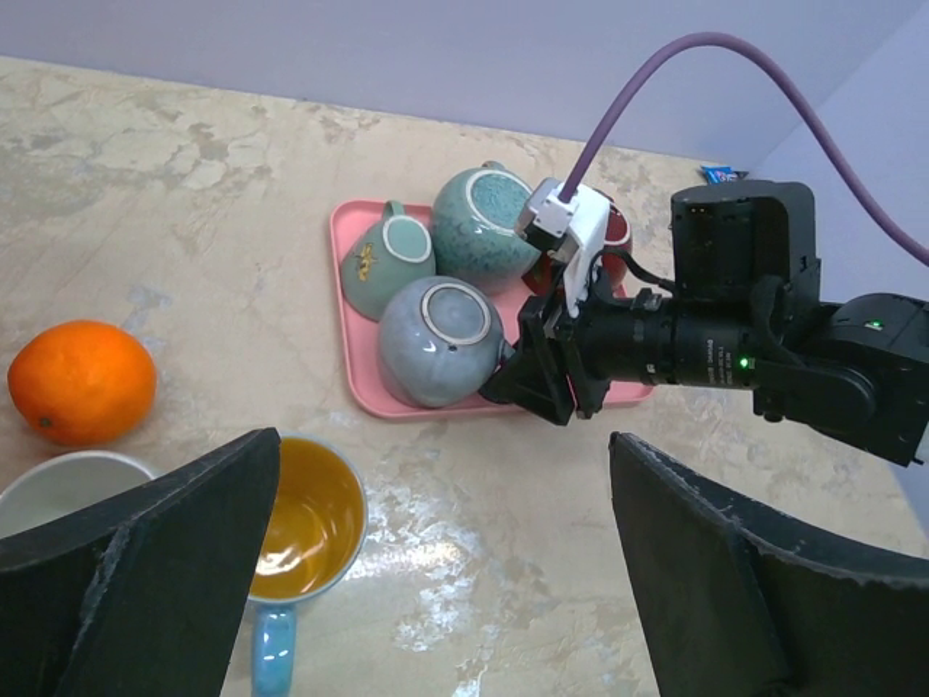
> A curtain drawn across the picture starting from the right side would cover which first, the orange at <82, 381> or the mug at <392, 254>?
The mug.
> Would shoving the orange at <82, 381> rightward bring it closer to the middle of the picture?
Yes.
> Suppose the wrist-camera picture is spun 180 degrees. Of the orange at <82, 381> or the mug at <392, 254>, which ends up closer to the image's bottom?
The mug.
